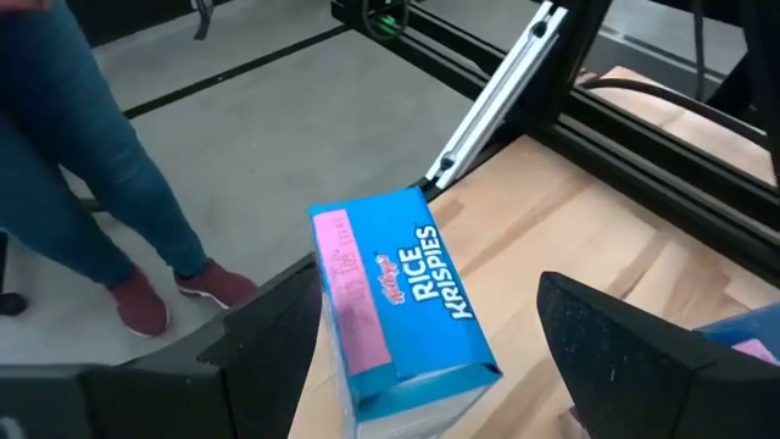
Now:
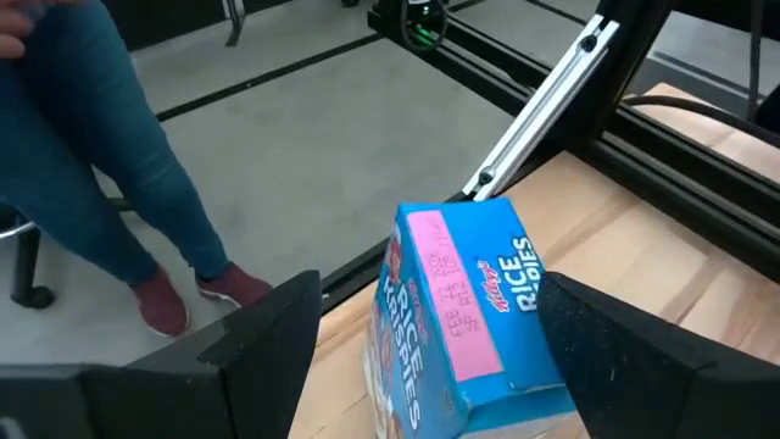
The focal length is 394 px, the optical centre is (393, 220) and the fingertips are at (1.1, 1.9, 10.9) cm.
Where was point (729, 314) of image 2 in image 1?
[674, 283]
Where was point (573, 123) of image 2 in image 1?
[530, 107]
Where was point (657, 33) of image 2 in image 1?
[603, 18]
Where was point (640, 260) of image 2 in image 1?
[595, 236]
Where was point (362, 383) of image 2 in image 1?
[331, 366]
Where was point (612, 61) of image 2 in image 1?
[563, 46]
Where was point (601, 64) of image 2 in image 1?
[553, 48]
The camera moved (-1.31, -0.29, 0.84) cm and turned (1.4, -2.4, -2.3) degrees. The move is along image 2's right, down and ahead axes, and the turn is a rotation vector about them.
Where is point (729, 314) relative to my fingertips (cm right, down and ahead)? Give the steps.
In image 1: (674, 283)
Lens distortion: small
With the camera's turn undone = (674, 283) rotated by (-1.4, 2.4, 2.3) degrees = (698, 307)
Disparity in x = 698 - 729 = -31 px
Pixels from centre = 698 - 393 = 305 px
Depth = (focal length * move right - pixels from centre * move ahead) / disparity = (394 * (-1.31) - 305 * 0.84) / (-31) = (-516.14 - 256.2) / (-31) = -772.34 / (-31) = 24.9 cm
Right of the camera: about 21.5 cm
Down from the camera: about 6.0 cm
Offset = (right, down, depth) - fingertips = (21.5, 6.0, 24.9) - (1.1, 1.9, 10.9) = (20.4, 4.1, 14.0) cm
Is that point where the fingertips would close? no
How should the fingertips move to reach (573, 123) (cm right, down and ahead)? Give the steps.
In image 1: (530, 107)
Lens distortion: small
With the camera's turn undone = (530, 107) rotated by (-1.4, 2.4, 2.3) degrees = (552, 122)
Disparity in x = 552 - 573 = -21 px
Pixels from centre = 552 - 393 = 159 px
Depth = (focal length * move right - pixels from centre * move ahead) / disparity = (394 * (-1.31) - 159 * 0.84) / (-21) = (-516.14 - 133.56) / (-21) = -649.7 / (-21) = 30.9 cm
Right of the camera = (x - centre x) * depth / focal length = (573 - 393) * 30.9 / 394 = 14.1 cm
Down from the camera = (y - centre y) * depth / focal length = (123 - 220) * 30.9 / 394 = -7.6 cm
Offset = (right, down, depth) - fingertips = (14.1, -7.6, 30.9) - (1.1, 1.9, 10.9) = (13.0, -9.5, 20.0) cm
Is that point where the fingertips would close? no
